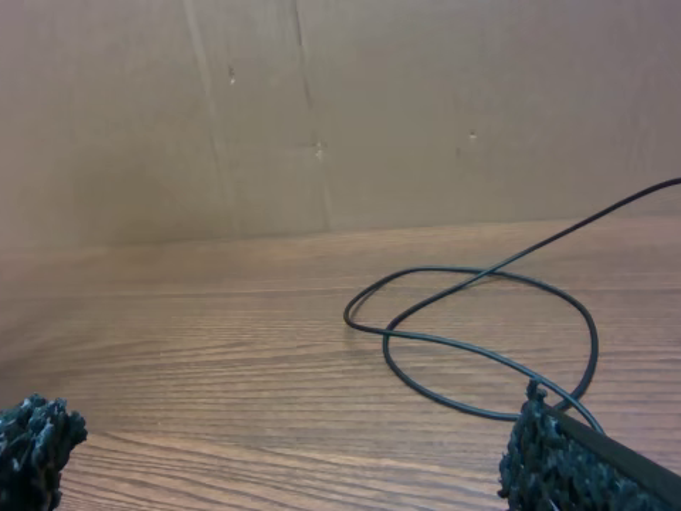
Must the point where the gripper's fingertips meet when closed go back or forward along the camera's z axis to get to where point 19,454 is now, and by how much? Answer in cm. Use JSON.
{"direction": "back", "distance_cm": 2.2}

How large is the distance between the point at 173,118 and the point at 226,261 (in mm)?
218

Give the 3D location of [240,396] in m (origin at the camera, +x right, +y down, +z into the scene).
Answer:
(-0.083, 0.116, 0.372)

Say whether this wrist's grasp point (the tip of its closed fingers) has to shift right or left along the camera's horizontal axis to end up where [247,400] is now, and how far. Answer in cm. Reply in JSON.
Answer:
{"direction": "left", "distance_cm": 6.6}

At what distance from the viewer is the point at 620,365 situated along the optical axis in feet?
1.175

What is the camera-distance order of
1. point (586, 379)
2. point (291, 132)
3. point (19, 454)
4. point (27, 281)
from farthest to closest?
point (27, 281) → point (291, 132) → point (586, 379) → point (19, 454)

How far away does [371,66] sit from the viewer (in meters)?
0.555

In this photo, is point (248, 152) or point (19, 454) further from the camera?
point (248, 152)

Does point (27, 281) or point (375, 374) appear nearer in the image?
point (375, 374)

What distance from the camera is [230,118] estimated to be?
61.3 cm

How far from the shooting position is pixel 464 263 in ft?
1.712

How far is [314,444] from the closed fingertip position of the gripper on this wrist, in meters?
0.248

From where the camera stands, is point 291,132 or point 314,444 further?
point 291,132

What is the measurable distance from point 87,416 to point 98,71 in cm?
48.5

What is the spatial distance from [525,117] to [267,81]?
314 millimetres

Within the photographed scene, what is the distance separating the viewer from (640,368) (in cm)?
35.3

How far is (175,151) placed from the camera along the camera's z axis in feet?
2.123

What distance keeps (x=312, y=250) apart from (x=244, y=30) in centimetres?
28.9

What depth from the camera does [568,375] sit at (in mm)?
355

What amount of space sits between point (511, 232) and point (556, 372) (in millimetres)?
248

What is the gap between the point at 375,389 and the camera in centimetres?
36.4

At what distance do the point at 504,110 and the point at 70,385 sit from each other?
549 millimetres

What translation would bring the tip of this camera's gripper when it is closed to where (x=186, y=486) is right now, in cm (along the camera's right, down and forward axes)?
(-9.4, 12.1, 20.6)

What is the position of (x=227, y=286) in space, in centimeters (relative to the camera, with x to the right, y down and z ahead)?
(-13.8, 3.7, 55.1)

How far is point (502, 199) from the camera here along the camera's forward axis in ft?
1.958

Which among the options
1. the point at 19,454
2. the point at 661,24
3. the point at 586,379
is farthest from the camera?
the point at 661,24

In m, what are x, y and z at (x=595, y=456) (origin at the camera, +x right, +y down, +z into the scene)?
(0.039, 0.031, 0.075)
